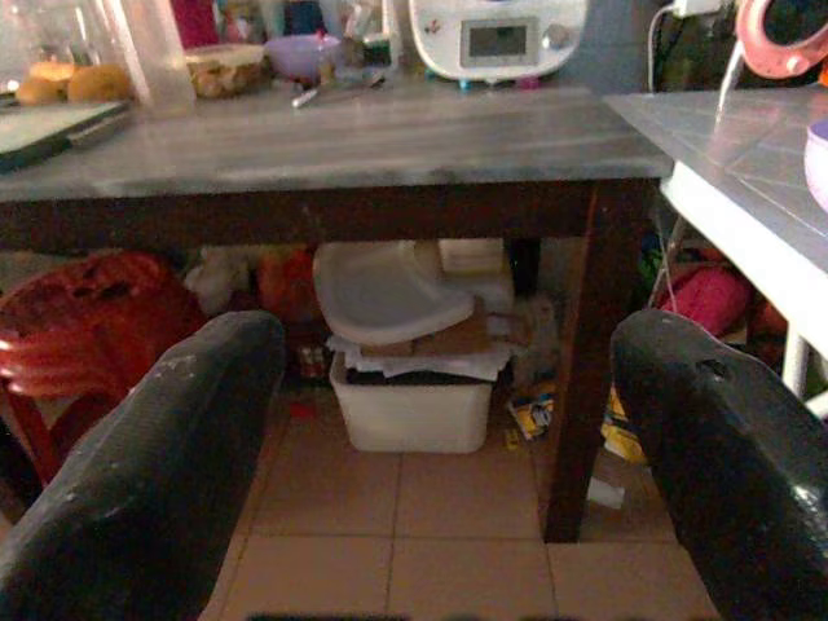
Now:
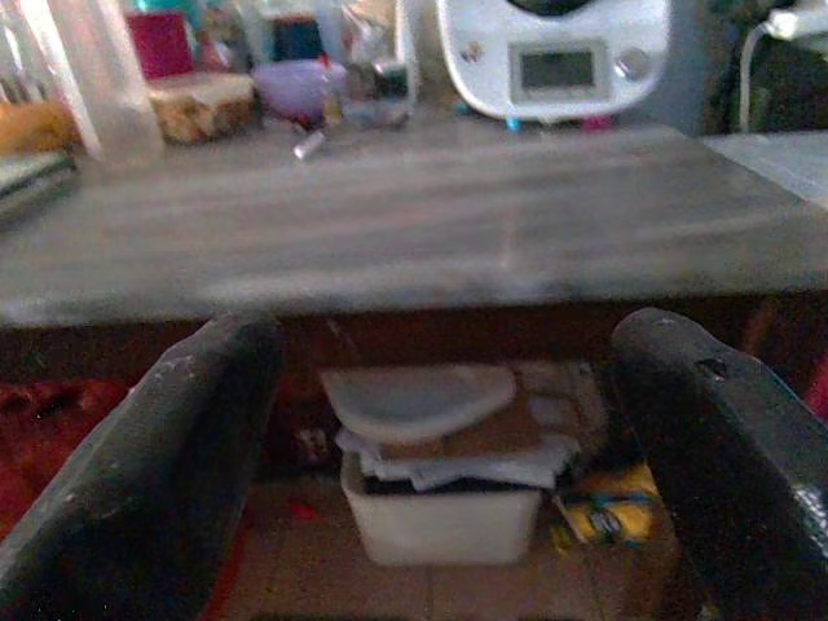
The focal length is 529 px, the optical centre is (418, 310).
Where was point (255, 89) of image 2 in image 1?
[267, 56]
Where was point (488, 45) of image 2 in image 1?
[445, 21]
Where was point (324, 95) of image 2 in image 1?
[320, 61]
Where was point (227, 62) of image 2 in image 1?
[245, 35]
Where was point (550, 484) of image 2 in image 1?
[495, 378]
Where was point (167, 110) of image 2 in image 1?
[198, 71]
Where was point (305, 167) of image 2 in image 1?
[302, 113]
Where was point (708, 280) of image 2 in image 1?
[539, 173]
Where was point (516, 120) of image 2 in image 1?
[465, 81]
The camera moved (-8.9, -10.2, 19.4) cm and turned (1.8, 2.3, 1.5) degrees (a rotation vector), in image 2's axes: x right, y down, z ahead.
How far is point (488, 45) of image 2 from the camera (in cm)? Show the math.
Same point in image 1: (445, 21)
Lens distortion: small
Corrected for the turn = (445, 21) rotated by (-1.8, -2.3, -1.5) degrees = (416, 42)
Disparity in x = 416 - 488 = -72 px
Pixels from centre = 416 - 418 = -2 px
Depth = (focal length * move right - pixels from centre * move ahead) / disparity = (529 * (-8.9) - (-2) * 19.4) / (-72) = (-4708.1 - (-38.8)) / (-72) = -4669.3 / (-72) = 64.9 cm
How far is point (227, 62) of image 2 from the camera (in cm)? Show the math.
Same point in image 1: (245, 35)
Lens distortion: small
Corrected for the turn = (245, 35) rotated by (-1.8, -2.3, -1.5) degrees = (217, 57)
Disparity in x = 217 - 227 = -10 px
Pixels from centre = 217 - 418 = -201 px
Depth = (focal length * move right - pixels from centre * move ahead) / disparity = (529 * (-8.9) - (-201) * 19.4) / (-10) = (-4708.1 - (-3899.4)) / (-10) = -808.7 / (-10) = 80.9 cm
